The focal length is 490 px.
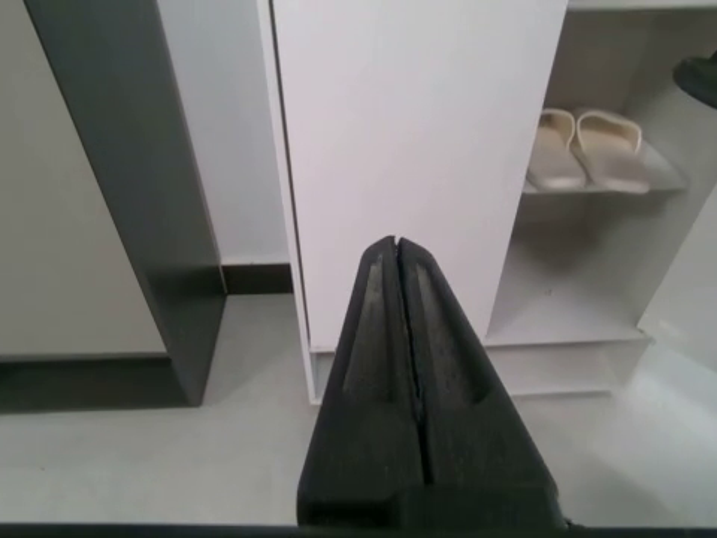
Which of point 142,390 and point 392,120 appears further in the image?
point 142,390

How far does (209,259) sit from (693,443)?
806mm

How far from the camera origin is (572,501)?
63.0 centimetres

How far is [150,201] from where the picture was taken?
59.3cm

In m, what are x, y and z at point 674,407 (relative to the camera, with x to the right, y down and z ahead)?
(0.490, 0.214, 0.738)

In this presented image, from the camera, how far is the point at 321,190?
496 mm

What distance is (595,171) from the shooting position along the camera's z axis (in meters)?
0.566

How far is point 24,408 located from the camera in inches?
28.37

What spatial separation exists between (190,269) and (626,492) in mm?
692

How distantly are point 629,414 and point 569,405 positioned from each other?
0.290 ft

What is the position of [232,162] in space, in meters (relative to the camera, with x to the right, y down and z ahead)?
(-0.200, -0.169, 0.765)

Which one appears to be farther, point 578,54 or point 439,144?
point 578,54

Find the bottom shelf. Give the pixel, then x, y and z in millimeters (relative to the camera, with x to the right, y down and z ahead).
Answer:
(553, 307), at (283, 55, 697)

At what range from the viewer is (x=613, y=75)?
0.686m

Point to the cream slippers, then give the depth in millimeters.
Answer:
[596,151], 598 millimeters

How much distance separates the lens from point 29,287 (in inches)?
22.08

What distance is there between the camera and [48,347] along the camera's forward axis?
0.624 meters

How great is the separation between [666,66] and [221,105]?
1.967 ft
